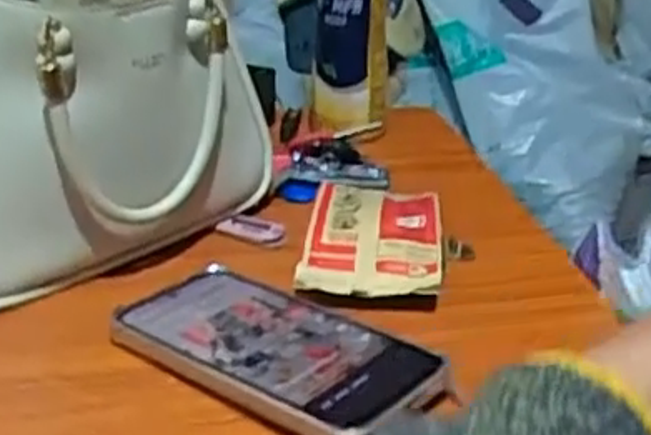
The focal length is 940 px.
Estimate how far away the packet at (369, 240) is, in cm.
59.9
